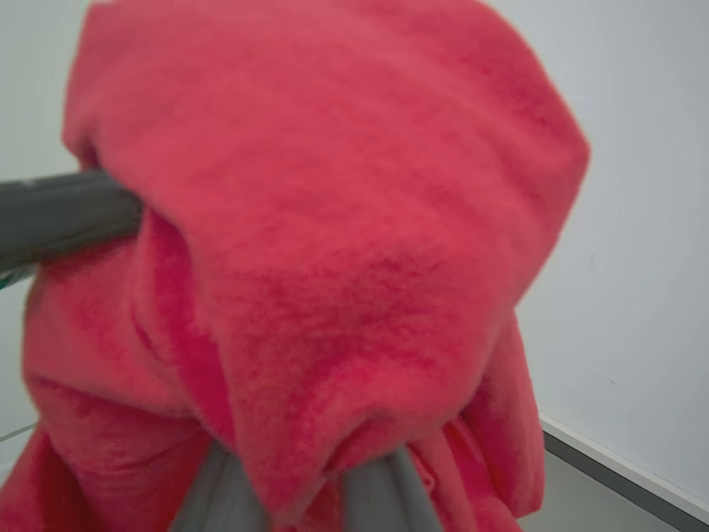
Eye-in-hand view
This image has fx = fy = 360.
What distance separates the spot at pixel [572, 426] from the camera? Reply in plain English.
Maybe 0.689 m.
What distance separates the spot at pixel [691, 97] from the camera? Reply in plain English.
Maybe 0.452 m.
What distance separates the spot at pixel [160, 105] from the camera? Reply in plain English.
Maybe 0.063 m.
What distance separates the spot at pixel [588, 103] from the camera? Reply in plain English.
Maybe 0.530 m.
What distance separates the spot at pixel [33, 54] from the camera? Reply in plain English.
Maybe 0.489 m.
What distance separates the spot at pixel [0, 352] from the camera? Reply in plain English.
Maybe 0.496 m.
